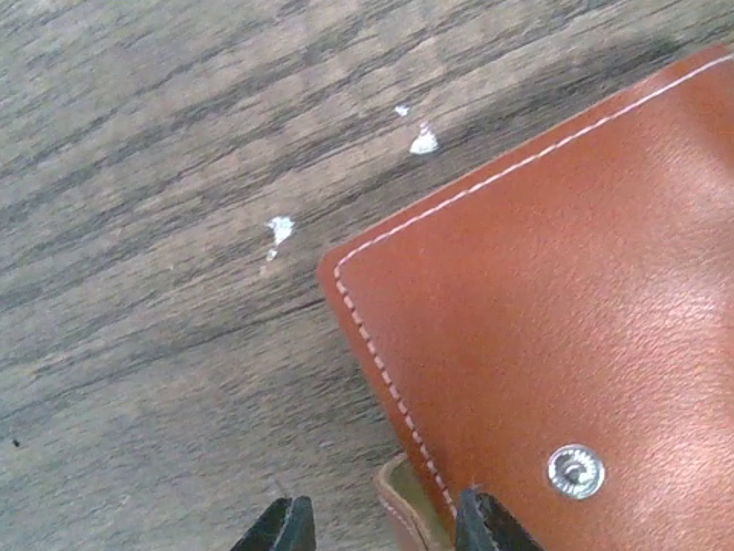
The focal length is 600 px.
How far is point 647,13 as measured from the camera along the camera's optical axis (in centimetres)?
11.0

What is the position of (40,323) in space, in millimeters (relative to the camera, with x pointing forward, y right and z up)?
(133, -72, -11)

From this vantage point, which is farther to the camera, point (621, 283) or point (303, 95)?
point (303, 95)

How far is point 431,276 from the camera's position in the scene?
101 millimetres

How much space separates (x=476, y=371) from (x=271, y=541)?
0.142 ft

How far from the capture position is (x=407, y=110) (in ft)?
0.388

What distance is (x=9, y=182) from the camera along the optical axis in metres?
0.135

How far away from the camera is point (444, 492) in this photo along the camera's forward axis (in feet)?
0.335

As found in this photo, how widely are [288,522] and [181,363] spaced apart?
0.056m

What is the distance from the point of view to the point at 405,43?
0.119 metres

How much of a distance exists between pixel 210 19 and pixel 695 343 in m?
0.111

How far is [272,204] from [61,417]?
0.220ft

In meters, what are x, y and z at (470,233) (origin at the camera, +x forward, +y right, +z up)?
(0.100, 0.017, 0.007)

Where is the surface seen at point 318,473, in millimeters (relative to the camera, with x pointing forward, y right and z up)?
(120, -10, -40)

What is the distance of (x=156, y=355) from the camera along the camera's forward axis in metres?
0.128

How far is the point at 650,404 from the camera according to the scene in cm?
9.3

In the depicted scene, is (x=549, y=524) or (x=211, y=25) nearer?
(x=549, y=524)

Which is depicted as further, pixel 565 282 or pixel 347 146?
pixel 347 146

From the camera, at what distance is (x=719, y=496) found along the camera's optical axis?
0.091 meters

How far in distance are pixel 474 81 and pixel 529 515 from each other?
0.079 m

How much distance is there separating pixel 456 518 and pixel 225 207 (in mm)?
75
